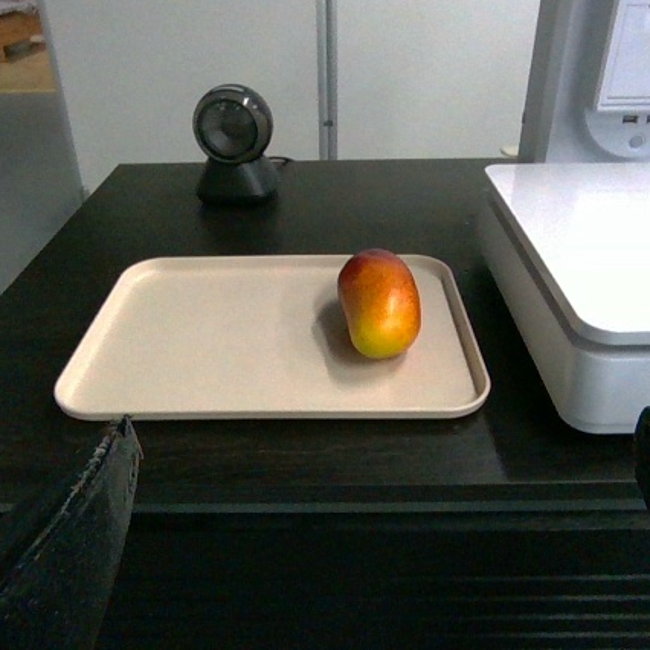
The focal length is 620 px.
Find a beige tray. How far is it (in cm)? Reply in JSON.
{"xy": [223, 353], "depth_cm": 47.8}
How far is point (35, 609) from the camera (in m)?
0.072
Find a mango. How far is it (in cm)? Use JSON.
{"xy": [380, 304], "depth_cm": 44.3}
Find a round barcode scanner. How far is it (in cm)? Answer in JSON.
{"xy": [235, 144], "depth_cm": 71.7}
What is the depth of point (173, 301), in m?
0.546
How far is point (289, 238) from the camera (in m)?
0.656
